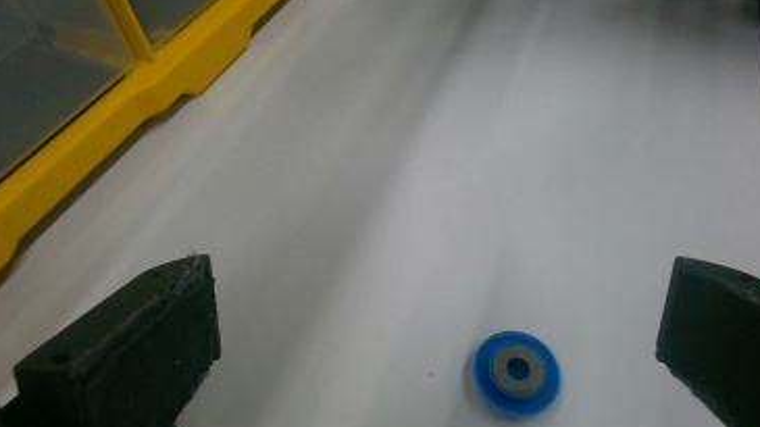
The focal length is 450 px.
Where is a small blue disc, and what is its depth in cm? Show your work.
Location: (515, 361)
Edges: (475, 373), (559, 373)
Size in pixels = 559 - 475 = 84 px
Actual size ≈ 2.8 cm
Depth = focal length * actual size / size in pixels = 450 * 2.8 / 84 = 15.0 cm
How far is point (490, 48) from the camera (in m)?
0.267
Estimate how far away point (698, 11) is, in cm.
28.8
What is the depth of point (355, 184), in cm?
20.9
